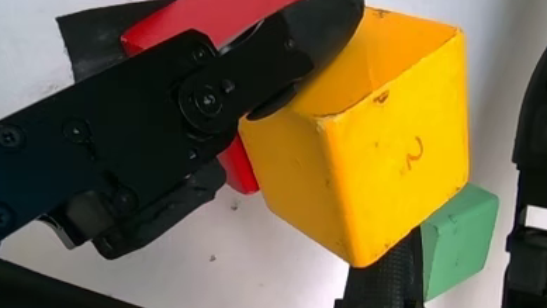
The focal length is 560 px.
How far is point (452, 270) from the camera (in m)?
0.28
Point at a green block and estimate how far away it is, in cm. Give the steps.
Location: (459, 231)
Opposite edges: (441, 293), (468, 184)
Size in the image = √((468 - 441)² + (293 - 184)²) = 112 px
True size ≈ 5.8 cm
Distance = focal length × true size / size in the image = 560 × 5.8 / 112 = 29.0 cm
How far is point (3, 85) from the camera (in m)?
0.17
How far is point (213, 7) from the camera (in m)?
0.17
